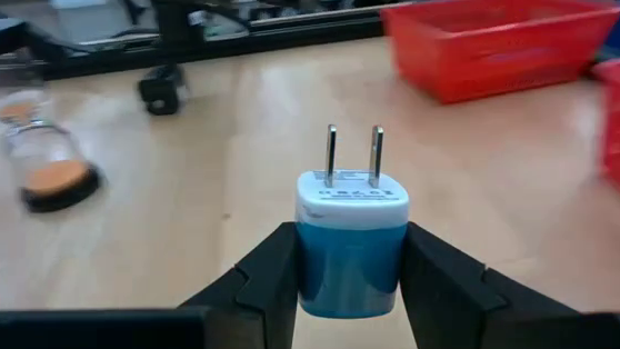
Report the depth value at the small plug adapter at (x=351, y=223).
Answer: The camera is 8.6 centimetres from the small plug adapter at (x=351, y=223).
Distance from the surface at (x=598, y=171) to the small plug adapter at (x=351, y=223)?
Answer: My estimate is 19.1 centimetres.
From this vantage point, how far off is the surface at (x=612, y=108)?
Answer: About 17.6 centimetres.
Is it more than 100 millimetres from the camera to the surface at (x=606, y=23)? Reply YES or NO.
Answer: YES
